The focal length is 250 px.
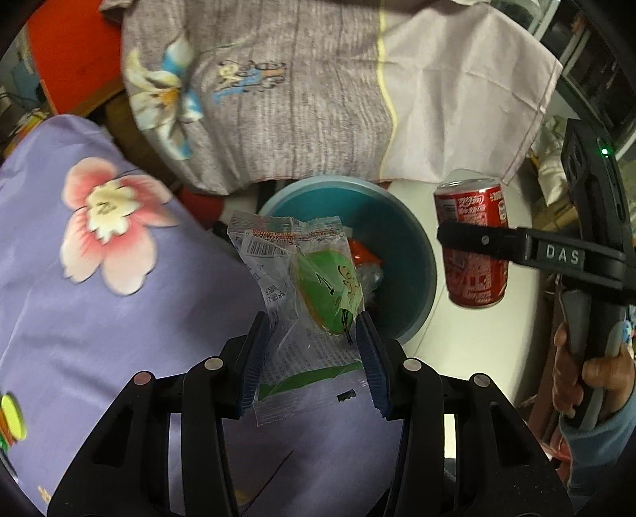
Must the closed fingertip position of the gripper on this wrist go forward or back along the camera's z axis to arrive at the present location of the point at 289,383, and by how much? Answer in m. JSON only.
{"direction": "back", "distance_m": 0.024}

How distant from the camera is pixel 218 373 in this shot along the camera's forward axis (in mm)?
68

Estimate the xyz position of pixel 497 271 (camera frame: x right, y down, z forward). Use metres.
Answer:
(0.135, 0.009, 0.140)

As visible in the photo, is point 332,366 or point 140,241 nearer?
point 332,366

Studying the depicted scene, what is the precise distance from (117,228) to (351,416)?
0.239 meters

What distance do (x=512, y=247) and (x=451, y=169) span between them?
0.446m

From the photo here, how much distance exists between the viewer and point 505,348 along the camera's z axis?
705 millimetres

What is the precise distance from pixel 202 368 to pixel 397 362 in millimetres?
66

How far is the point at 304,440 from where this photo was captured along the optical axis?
0.134 metres

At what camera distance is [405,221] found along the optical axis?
318mm

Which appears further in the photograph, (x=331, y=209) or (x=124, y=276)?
(x=331, y=209)

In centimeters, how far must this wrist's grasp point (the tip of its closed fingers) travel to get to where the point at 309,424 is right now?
7.9

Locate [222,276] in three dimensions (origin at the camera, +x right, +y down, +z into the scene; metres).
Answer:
(-0.066, 0.014, 0.175)

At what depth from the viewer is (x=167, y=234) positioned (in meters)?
0.167

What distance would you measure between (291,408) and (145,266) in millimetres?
146

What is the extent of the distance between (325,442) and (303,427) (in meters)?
0.020

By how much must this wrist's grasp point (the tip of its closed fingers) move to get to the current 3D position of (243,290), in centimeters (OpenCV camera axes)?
(-5.1, -1.1, 4.7)

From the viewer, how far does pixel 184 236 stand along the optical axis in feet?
0.569

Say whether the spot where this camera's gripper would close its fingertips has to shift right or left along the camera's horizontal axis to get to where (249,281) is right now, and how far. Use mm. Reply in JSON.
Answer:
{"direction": "left", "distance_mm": 48}

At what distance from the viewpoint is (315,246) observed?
12.8 cm

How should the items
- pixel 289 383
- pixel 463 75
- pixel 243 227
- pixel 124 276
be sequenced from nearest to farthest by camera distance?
pixel 289 383 < pixel 243 227 < pixel 124 276 < pixel 463 75

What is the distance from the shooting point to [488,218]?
13.2 centimetres

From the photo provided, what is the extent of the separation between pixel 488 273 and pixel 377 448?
0.506ft

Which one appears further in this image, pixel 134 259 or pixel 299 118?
pixel 299 118

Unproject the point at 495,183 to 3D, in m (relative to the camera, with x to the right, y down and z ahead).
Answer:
(0.130, -0.053, 0.130)

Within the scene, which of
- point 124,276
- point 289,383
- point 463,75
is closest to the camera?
point 289,383

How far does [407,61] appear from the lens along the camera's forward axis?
31.5cm
